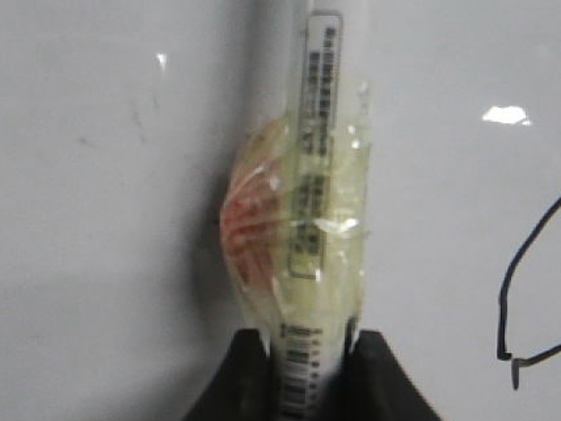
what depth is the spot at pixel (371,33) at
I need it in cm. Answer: 14.0 centimeters
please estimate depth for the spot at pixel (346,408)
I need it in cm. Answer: 10.3 centimeters
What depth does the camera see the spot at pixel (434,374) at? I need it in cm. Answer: 16.5 centimeters
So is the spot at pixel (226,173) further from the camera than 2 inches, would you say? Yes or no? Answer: Yes
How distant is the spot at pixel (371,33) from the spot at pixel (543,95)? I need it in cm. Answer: 4.8 centimeters
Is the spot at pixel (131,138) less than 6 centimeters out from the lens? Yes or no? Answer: No
